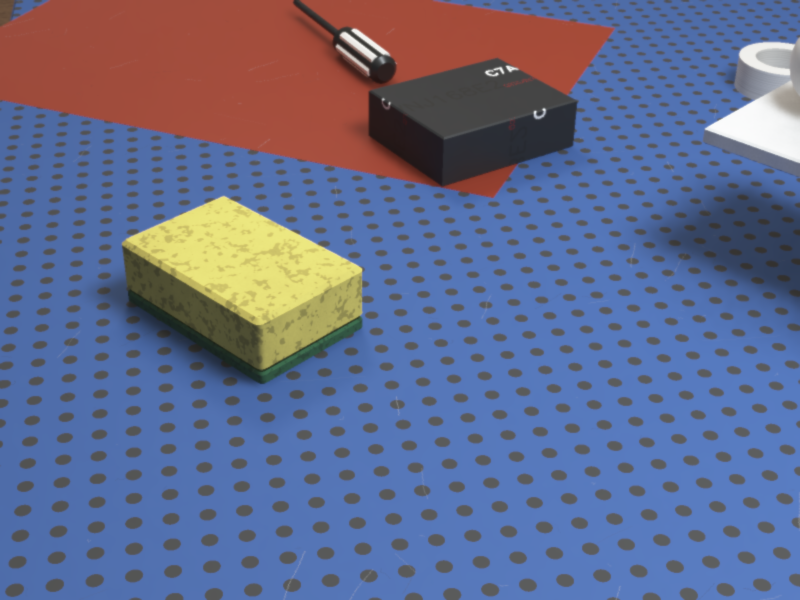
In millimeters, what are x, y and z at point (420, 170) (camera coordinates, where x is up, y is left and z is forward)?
(67, -11, 654)

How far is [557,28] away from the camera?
83.0 centimetres

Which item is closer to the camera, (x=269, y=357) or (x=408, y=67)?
(x=269, y=357)

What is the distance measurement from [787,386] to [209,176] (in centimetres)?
30.9

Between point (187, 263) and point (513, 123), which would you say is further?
point (513, 123)

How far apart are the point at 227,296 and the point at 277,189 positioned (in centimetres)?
15.1

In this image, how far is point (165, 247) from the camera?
0.528 m

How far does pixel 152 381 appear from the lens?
0.502m

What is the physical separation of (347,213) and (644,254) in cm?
14.5

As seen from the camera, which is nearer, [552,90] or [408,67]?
[552,90]

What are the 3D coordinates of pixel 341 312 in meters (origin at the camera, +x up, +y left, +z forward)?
(-0.005, 0.024, 0.518)

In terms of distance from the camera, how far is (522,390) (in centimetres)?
50.0

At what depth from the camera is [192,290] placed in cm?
50.7

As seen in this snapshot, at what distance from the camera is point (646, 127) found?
705mm

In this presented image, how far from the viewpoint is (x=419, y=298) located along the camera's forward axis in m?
0.555

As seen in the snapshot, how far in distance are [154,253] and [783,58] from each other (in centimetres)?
42.7

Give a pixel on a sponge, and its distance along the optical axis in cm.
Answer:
(244, 287), 50.3 cm

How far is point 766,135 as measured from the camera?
0.538 meters
